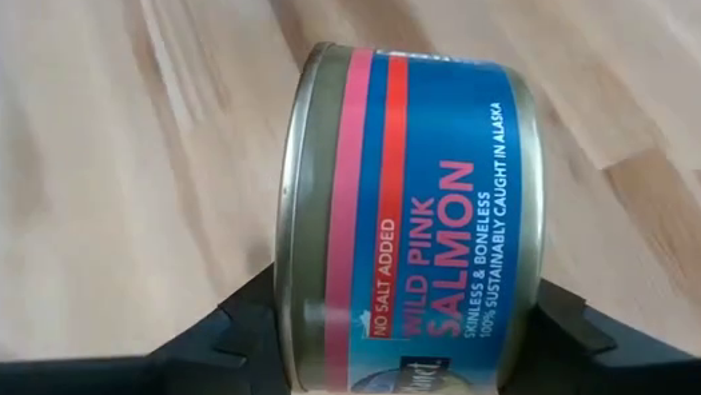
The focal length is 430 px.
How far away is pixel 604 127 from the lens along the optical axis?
0.849ft

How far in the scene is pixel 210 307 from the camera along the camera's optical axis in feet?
0.828

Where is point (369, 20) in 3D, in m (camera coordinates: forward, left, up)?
(0.308, -0.013, 0.127)

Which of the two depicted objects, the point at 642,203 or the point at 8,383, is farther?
the point at 642,203

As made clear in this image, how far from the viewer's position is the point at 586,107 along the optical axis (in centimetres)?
26.5

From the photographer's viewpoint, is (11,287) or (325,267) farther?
(11,287)

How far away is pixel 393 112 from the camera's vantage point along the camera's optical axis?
0.242ft

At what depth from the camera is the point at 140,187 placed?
0.286 meters

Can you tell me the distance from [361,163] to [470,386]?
4.7 cm

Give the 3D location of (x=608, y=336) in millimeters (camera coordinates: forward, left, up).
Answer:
(63, -38, -21)

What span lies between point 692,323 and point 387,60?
0.233 metres

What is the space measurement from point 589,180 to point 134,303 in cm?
27.9

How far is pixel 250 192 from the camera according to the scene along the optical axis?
27.4 centimetres

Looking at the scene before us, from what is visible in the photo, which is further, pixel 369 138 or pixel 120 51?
pixel 120 51

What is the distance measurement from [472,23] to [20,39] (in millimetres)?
356

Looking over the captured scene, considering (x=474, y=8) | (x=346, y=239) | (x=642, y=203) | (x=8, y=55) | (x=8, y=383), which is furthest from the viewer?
(x=8, y=55)

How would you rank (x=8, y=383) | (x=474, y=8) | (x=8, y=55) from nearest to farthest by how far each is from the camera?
(x=8, y=383) < (x=474, y=8) < (x=8, y=55)

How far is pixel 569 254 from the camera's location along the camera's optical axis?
0.236m

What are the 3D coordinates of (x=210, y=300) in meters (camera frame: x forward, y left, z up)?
(0.253, 0.082, -0.061)

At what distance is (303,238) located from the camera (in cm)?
7.0

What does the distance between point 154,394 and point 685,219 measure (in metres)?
0.283

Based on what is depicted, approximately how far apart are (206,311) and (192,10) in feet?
0.760

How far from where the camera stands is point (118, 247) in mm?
273
